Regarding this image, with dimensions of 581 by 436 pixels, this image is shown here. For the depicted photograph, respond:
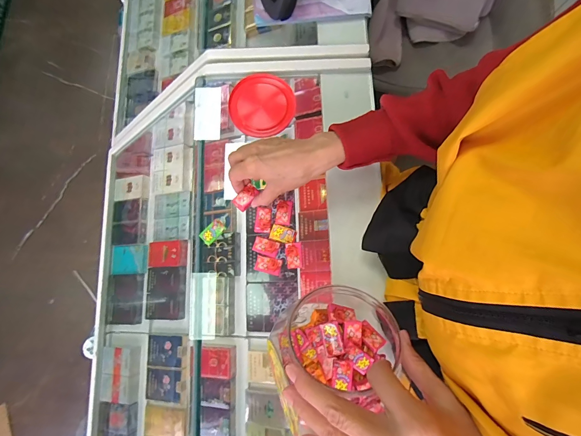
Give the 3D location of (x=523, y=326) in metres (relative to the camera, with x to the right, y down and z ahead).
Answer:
(0.132, 0.061, 0.173)

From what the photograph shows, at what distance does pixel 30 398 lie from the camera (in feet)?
3.756

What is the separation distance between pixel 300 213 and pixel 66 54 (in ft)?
5.064

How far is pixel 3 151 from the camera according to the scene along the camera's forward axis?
1.335 metres

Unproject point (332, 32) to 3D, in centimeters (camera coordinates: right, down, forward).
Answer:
(7.0, -30.7, 50.3)

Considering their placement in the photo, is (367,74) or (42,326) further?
(42,326)

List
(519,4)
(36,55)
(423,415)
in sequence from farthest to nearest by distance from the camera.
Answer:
(36,55)
(519,4)
(423,415)

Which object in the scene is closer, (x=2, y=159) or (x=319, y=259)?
(x=319, y=259)

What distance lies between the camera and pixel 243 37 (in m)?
0.711

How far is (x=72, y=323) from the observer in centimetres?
123.4

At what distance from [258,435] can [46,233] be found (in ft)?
4.065

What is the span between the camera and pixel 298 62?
0.480 metres

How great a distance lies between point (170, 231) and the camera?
674mm

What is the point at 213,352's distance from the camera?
583mm

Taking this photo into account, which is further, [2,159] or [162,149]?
[2,159]

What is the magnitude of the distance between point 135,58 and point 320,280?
0.751 m

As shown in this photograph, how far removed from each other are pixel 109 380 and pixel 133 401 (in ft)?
0.232

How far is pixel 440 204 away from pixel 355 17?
42.2 centimetres

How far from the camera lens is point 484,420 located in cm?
20.7

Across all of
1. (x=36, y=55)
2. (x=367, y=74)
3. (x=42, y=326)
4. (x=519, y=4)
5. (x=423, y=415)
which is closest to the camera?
(x=423, y=415)

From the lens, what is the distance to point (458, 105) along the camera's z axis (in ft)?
1.095

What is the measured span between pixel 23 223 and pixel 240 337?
1.250 meters

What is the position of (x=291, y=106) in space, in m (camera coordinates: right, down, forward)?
(0.001, -0.172, 0.469)
